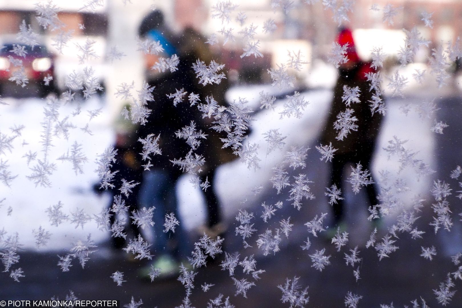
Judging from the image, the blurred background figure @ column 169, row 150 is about 1.9 m long.
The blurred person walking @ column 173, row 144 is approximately 0.6 m in width.
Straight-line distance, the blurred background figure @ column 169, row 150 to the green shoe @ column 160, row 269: 0.9 m.
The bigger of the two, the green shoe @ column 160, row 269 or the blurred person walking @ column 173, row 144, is the blurred person walking.
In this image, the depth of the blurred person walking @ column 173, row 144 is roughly 2.3 m.
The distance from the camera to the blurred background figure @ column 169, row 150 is 2.4 m.
